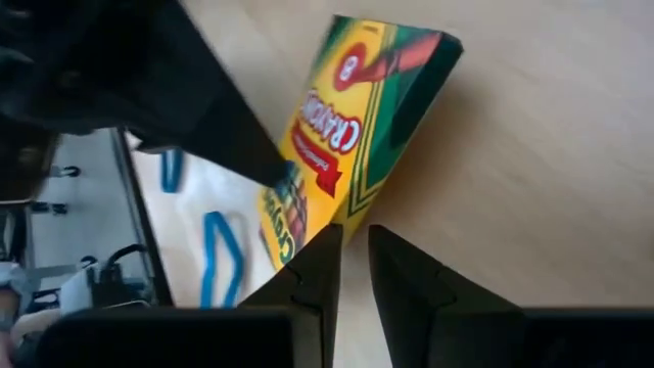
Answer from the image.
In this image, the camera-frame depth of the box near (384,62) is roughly 0.112 meters.
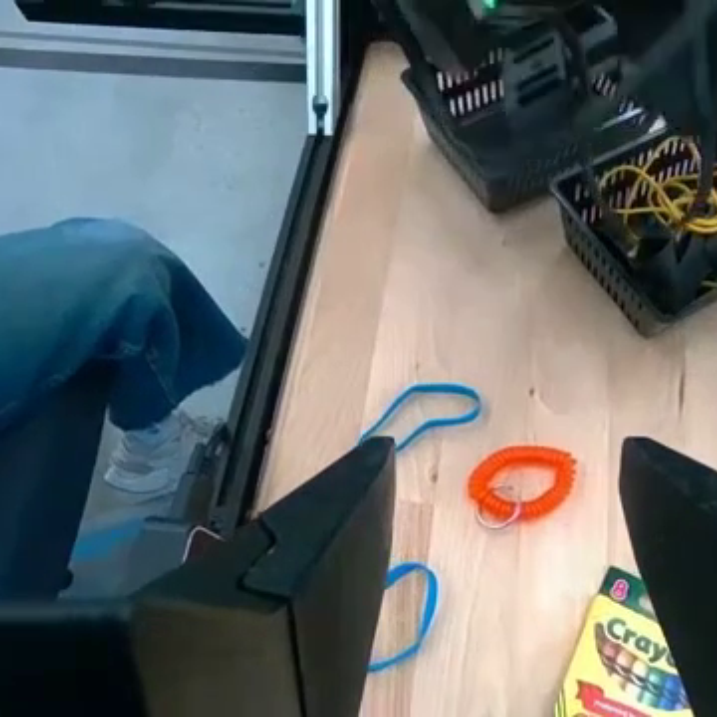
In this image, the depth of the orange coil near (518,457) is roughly 0.359 meters.
